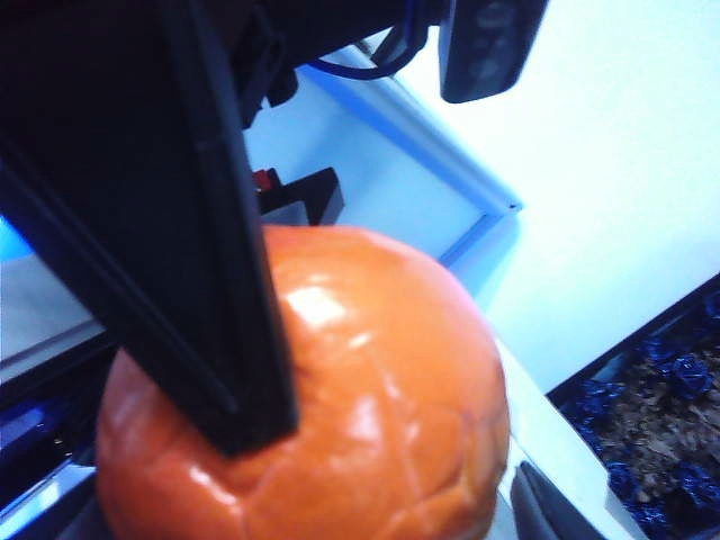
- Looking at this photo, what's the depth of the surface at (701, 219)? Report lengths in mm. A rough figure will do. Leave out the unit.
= 706
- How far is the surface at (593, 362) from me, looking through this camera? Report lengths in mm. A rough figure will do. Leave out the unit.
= 614
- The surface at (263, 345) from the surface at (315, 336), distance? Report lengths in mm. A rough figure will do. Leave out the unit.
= 9
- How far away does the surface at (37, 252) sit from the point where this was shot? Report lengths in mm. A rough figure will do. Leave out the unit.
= 66
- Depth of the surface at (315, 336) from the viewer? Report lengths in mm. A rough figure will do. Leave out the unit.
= 74
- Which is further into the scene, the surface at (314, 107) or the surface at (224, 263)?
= surface at (314, 107)
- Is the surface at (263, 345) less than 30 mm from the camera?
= No
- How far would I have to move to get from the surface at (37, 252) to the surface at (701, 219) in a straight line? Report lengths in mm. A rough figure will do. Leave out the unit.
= 817
